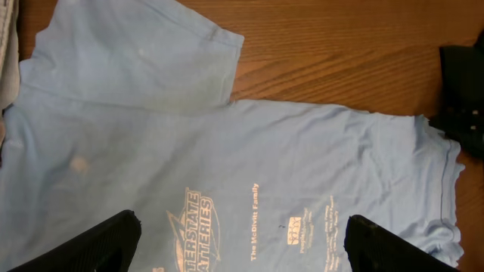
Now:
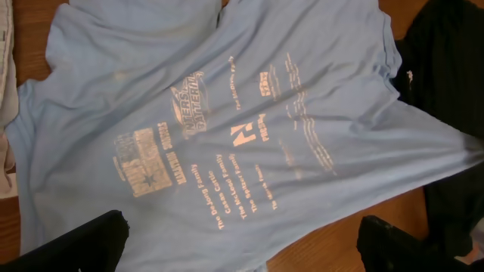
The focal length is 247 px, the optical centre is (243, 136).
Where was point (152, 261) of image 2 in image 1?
out of view
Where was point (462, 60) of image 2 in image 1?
out of view
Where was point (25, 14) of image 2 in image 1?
out of view
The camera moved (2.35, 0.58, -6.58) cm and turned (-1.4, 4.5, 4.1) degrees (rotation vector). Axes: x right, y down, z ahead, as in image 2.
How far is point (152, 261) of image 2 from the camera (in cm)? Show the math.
Match in image 1: out of view, so can't triangulate
Depth ≈ 34.4 cm
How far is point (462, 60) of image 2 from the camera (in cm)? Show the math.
Match in image 1: out of view, so can't triangulate
Depth ≈ 61.3 cm
